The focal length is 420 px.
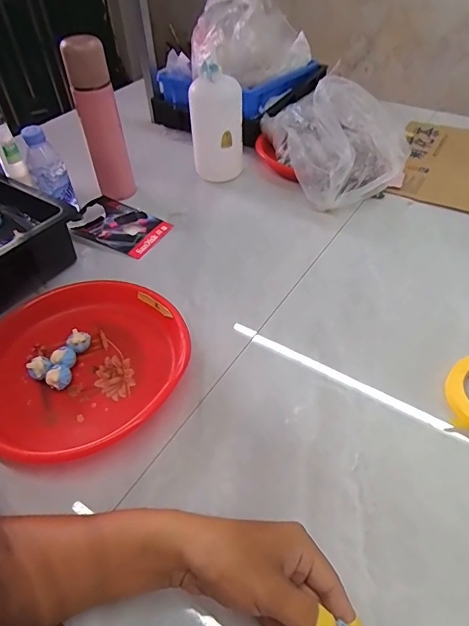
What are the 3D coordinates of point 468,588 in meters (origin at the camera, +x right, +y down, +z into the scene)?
(0.196, 0.231, 0.354)

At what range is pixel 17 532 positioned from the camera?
344 mm

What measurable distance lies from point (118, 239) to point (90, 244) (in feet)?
0.153

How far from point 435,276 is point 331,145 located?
0.300m

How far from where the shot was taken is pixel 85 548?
1.074 ft

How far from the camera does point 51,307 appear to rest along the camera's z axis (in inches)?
22.38

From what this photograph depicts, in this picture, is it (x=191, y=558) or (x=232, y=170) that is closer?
(x=191, y=558)

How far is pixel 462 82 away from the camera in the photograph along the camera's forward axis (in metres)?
1.794

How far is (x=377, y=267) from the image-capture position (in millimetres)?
635

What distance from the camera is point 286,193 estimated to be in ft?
2.483

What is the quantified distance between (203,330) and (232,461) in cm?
18.9

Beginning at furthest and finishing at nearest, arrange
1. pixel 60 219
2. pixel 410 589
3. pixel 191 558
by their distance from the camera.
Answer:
pixel 60 219
pixel 410 589
pixel 191 558

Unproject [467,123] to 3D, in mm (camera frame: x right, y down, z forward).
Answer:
(534, -434, 969)

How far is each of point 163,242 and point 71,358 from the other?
0.857 feet

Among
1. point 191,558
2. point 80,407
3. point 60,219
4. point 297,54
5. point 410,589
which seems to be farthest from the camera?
point 297,54

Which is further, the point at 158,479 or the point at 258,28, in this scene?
the point at 258,28

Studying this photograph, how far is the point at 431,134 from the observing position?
2.995 feet

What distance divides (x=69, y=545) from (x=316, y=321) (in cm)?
37.4

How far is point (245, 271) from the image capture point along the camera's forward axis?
0.629 meters

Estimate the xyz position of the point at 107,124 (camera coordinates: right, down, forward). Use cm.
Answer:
(-21.4, -31.9, 71.5)

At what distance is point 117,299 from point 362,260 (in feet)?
1.213

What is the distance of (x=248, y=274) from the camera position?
0.627 metres

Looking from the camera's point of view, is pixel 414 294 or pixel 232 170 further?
pixel 232 170
